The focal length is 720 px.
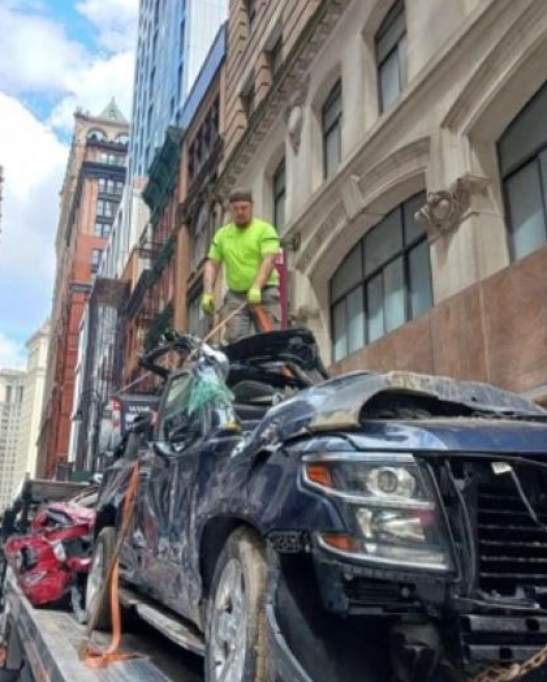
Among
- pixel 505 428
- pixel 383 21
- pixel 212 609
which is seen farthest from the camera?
pixel 383 21

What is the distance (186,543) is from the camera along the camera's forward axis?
12.4ft

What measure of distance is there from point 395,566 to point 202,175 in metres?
23.8

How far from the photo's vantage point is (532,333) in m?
7.66

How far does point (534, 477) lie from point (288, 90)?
49.7ft

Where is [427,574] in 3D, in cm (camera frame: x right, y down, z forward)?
(50, 75, 233)

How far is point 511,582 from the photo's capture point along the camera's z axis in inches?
95.3

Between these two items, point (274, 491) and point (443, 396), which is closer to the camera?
point (274, 491)

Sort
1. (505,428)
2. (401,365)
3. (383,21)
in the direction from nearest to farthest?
(505,428)
(401,365)
(383,21)

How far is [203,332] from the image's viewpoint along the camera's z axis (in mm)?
21979

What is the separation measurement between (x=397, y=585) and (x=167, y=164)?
100 feet

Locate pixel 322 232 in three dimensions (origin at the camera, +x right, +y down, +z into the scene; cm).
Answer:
(92, -205, 1366)

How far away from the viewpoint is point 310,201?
46.0ft

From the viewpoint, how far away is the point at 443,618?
2.33 meters

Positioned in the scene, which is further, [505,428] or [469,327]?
[469,327]

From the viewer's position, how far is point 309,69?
15.6 metres

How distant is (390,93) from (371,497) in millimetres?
11358

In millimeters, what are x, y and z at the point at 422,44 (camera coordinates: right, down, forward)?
(2279, -4530, 11134)

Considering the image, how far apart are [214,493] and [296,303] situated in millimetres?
11017

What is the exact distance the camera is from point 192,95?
97.4ft

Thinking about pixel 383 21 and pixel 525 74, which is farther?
pixel 383 21

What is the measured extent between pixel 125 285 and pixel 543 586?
45.4 metres

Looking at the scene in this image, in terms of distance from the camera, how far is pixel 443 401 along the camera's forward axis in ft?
10.9
